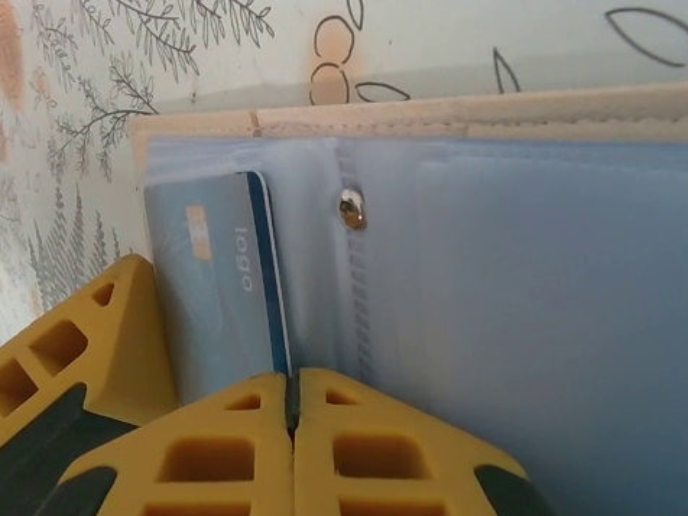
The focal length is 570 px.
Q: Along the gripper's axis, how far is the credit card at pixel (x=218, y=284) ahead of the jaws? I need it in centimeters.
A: 3
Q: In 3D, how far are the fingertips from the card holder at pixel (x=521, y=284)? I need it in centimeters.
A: 4
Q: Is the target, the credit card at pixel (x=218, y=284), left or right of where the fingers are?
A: left
